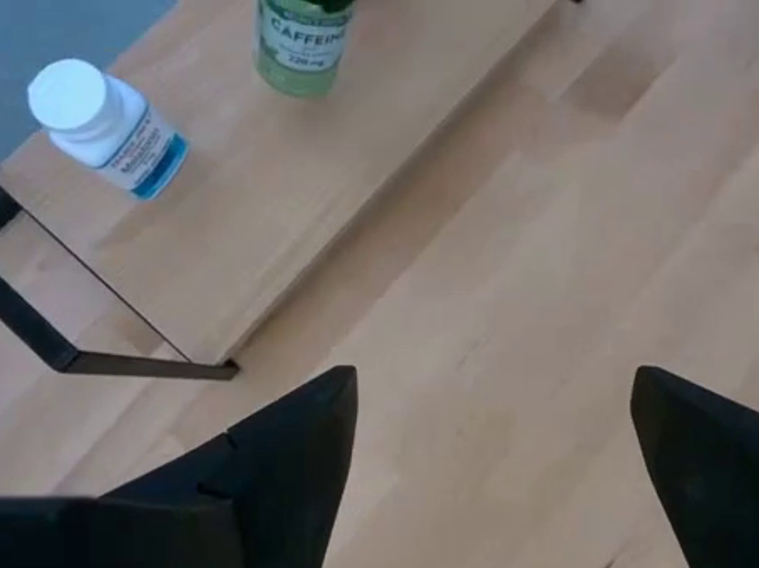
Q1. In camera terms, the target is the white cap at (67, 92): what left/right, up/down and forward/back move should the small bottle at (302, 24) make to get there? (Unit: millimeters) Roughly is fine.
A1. left by 119 mm, down by 39 mm, back by 9 mm

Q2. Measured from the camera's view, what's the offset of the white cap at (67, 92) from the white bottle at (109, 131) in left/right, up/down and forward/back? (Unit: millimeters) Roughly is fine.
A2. left by 15 mm, up by 17 mm, back by 10 mm

